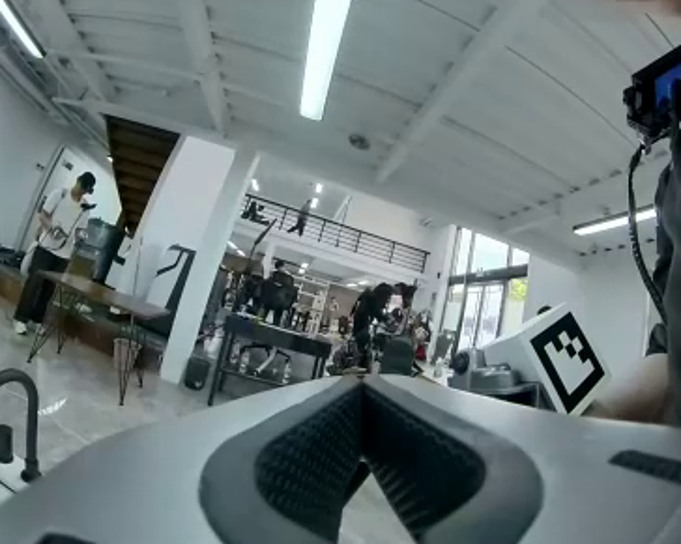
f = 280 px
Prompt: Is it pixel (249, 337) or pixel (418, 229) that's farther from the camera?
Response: Pixel (418, 229).

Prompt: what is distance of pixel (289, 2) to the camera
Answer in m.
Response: 1.40 meters.

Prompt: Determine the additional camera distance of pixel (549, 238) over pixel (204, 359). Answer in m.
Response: 0.99 meters.

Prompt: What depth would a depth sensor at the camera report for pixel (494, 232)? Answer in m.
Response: 3.69 meters.

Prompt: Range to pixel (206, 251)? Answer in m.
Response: 2.98 meters.

